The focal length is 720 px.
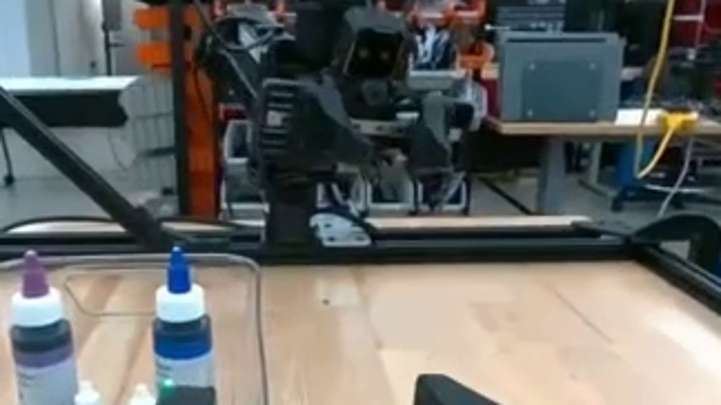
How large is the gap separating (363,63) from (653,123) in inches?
69.58

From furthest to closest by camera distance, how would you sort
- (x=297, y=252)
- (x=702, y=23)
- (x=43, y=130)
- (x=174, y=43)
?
(x=702, y=23) → (x=174, y=43) → (x=297, y=252) → (x=43, y=130)

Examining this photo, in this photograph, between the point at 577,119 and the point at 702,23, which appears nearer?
the point at 577,119

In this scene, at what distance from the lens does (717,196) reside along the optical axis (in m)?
3.675

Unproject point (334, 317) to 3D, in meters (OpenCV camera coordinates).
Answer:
(-0.024, 0.099, 0.619)

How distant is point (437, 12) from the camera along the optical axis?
213.7 cm

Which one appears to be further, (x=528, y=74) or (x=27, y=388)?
(x=528, y=74)

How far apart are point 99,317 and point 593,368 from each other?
15.78 inches

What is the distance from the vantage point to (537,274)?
753 mm

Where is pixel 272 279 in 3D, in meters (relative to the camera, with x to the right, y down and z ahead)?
(-0.089, 0.076, 0.707)

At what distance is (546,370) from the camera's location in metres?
0.542

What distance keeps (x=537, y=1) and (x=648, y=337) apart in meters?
3.280

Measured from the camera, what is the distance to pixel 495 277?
739 mm

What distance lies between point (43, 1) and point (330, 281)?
145.16 inches

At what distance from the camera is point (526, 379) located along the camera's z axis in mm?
523

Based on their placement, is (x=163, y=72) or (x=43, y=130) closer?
(x=43, y=130)

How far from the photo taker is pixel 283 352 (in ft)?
1.776

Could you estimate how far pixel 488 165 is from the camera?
256.2 centimetres

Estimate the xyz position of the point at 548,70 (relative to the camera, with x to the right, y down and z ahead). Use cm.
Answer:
(50.3, -35.7, 213.4)

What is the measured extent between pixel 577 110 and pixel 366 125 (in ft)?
5.530

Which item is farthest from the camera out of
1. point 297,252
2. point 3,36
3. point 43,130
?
point 3,36

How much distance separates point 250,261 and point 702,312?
0.411 m

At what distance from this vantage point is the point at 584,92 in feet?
7.090
